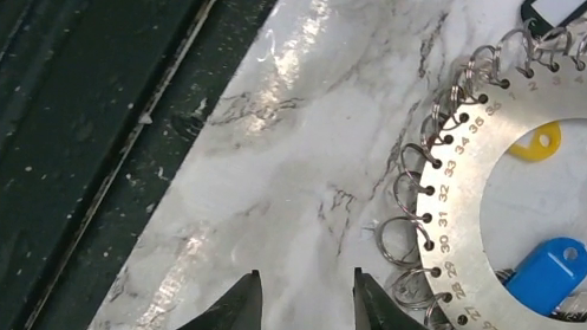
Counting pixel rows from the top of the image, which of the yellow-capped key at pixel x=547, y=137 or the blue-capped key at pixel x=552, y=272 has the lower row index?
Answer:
The yellow-capped key
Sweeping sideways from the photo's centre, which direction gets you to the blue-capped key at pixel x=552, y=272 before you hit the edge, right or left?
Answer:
Right
